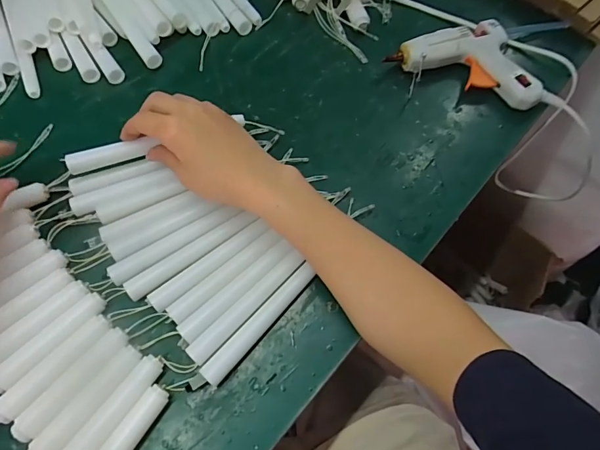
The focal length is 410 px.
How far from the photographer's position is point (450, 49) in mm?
406

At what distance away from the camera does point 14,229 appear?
33.2cm

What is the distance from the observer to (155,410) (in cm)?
28.6

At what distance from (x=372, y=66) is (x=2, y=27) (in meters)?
0.388

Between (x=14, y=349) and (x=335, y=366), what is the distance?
0.771ft

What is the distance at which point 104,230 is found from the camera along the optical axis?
33.9cm

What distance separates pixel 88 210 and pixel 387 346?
0.880ft

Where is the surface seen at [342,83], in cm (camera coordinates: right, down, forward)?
(4.4, -14.5, 41.8)

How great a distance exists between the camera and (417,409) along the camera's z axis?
47.5 centimetres

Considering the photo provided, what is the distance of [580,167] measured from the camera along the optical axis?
445 millimetres

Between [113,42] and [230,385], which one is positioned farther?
[113,42]

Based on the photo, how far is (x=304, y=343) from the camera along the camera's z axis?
0.314 m

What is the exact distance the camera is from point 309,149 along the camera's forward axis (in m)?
0.383

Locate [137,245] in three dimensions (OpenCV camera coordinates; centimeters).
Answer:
(-13.3, 1.7, 33.4)

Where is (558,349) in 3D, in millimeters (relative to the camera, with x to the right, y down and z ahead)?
(389, 187, 614)

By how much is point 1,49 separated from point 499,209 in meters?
0.910

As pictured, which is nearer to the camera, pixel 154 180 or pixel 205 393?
pixel 205 393

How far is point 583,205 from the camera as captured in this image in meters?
0.718

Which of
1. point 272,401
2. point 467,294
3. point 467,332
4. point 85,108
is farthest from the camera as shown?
point 467,294

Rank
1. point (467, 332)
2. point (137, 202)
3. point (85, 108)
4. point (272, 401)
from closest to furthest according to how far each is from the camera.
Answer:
point (467, 332)
point (272, 401)
point (137, 202)
point (85, 108)

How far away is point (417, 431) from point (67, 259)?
41.1 centimetres

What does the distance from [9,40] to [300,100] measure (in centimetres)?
30.7

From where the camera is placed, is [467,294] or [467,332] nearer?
[467,332]
